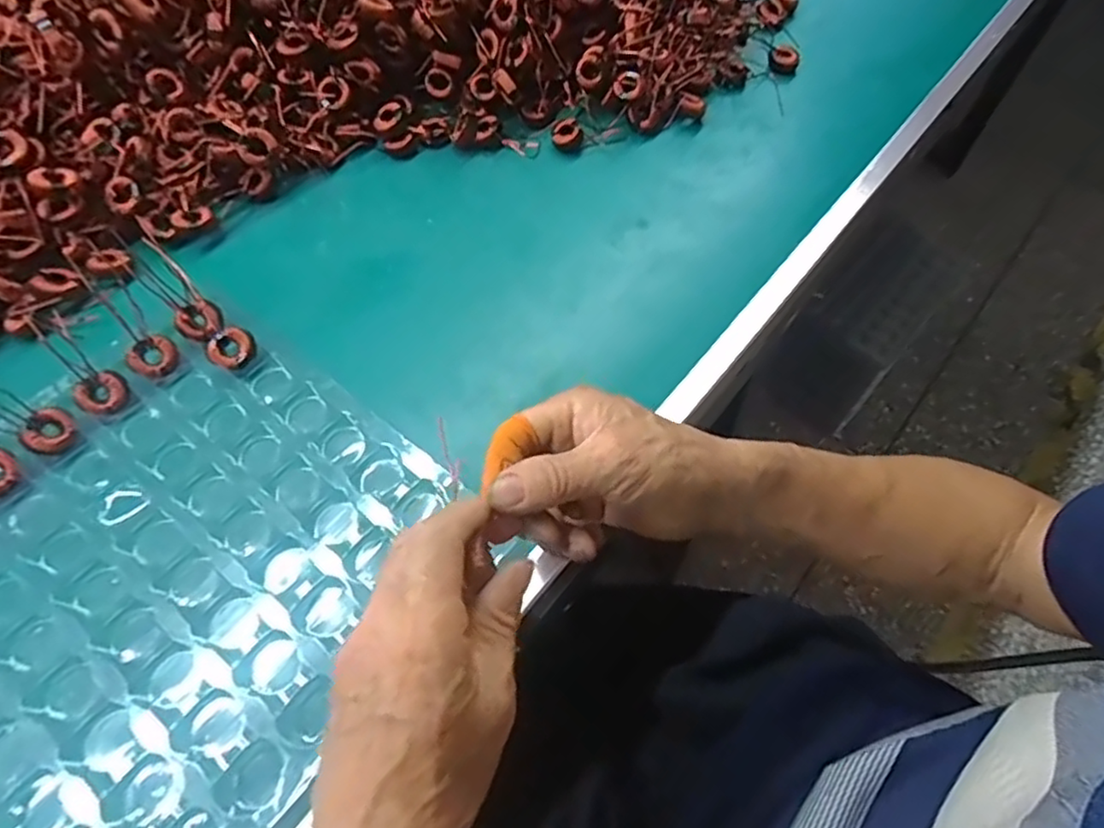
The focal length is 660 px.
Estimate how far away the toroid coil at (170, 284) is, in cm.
43.2
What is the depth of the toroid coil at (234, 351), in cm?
42.3
